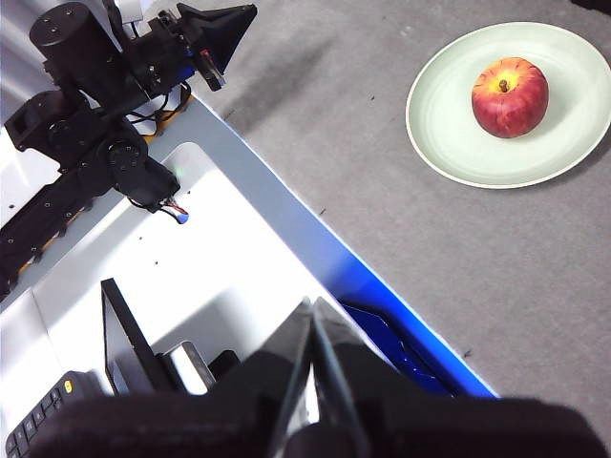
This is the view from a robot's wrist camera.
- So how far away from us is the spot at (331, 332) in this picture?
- around 10.6 centimeters
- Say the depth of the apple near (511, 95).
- around 40.1 centimeters
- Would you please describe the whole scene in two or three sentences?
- A red and yellow apple sits on a pale green plate on a grey surface at the upper right. On the left, a black jointed robot arm stands near a white area with a blue edge, with part of a black keyboard at the lower left. Dark, blurry gripper parts extend into view from the bottom of the photo.
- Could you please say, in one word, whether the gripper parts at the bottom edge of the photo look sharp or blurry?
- Blurry
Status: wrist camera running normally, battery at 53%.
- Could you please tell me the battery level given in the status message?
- It's 53%.
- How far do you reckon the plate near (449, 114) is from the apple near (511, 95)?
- around 9.6 centimeters
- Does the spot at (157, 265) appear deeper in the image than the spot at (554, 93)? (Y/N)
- Y
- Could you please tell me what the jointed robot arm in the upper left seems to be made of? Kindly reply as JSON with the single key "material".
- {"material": "plastic"}
